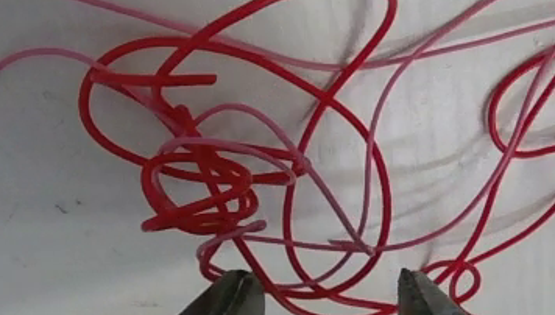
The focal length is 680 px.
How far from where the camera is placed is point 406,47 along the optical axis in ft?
0.48

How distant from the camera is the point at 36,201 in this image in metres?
0.15

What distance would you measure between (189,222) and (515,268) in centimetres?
11.0

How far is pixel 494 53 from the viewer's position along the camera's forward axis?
0.15 meters

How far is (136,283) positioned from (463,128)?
91 millimetres

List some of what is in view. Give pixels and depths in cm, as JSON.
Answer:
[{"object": "tight knot", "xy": [203, 176], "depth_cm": 15.2}]

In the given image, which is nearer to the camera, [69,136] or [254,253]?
[69,136]

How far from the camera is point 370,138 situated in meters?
0.16

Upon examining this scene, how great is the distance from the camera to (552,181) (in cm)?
18.5

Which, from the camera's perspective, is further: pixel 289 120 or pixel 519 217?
pixel 519 217

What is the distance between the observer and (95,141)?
144 millimetres

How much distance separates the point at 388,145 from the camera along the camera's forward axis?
0.16m

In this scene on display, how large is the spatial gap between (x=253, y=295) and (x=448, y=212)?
74 millimetres

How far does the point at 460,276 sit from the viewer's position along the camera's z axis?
20.4 centimetres

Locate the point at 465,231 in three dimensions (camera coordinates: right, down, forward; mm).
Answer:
(54, 21, 190)

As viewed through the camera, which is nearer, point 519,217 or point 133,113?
point 133,113

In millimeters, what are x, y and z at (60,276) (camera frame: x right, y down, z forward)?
(-52, 29, 166)
